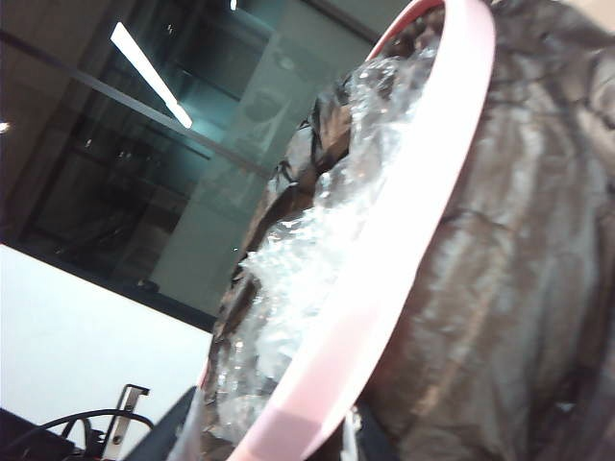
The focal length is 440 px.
The black garbage bag at (508, 279) appears at a camera distance of ten centimetres.
The ceiling light strip at (149, 73) appears at a camera distance of two hundred seventy-three centimetres.
The spot at pixel (458, 134) appears at a camera distance of ten centimetres.
The spot at pixel (22, 420) appears at a camera distance of thirty-six centimetres.
The spot at pixel (146, 28) appears at a camera distance of two hundred seventy-two centimetres.
